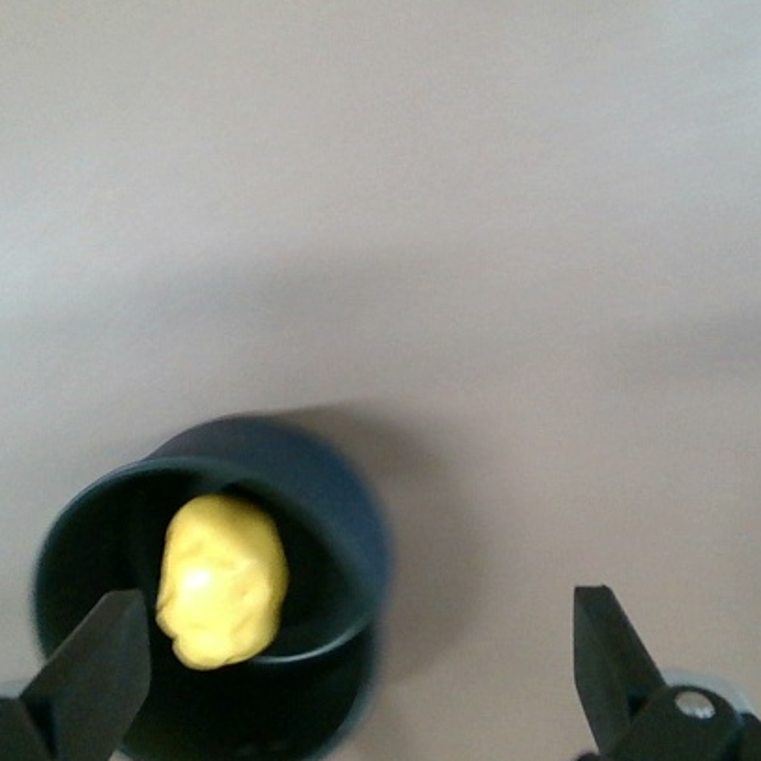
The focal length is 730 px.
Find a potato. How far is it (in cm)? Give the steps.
Pixel: (223, 580)
Edges: (207, 670), (238, 497)
Apparent span = √((238 - 207)² + (670 - 497)²) = 176 px
True span ≈ 8.8 cm
Distance = focal length · true span / apparent span = 730 · 8.8 / 176 = 36.5 cm
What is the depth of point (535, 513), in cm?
39.2
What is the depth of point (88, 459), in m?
0.42
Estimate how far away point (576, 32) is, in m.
0.34
